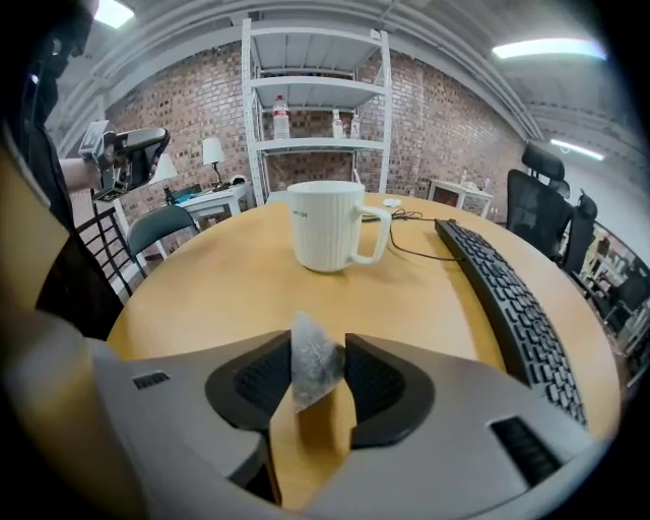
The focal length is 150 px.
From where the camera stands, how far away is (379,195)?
1.927ft

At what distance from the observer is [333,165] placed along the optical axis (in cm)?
146.7

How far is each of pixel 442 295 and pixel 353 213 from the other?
0.448ft

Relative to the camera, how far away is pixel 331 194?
13.3 centimetres

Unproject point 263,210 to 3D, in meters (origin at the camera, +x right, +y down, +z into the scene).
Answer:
(-0.185, -0.149, 0.445)

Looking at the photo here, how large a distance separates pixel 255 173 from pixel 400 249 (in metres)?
0.999

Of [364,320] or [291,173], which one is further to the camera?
[291,173]

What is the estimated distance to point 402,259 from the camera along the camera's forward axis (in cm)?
20.9

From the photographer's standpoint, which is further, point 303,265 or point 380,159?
point 380,159

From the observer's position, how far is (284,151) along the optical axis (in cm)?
125.8

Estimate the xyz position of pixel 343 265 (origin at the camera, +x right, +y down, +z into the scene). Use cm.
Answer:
(2.4, 0.8, 18.3)

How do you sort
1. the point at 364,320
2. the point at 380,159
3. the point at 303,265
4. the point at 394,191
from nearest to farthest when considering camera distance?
the point at 364,320
the point at 303,265
the point at 380,159
the point at 394,191

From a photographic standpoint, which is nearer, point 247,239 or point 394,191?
point 247,239

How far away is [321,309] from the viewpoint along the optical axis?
0.472 ft

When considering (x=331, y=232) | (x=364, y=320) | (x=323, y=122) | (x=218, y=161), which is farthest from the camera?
(x=323, y=122)

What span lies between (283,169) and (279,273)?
1574 millimetres

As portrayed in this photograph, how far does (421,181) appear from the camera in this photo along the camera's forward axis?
5.561 ft

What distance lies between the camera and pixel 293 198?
15.0 cm

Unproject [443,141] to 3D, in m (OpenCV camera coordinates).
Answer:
(1.559, -1.530, 1.404)

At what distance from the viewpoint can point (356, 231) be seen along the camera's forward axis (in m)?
0.167

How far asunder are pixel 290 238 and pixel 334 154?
154.8cm

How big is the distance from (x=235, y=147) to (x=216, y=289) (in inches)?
68.00

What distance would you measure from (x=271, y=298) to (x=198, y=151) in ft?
6.391
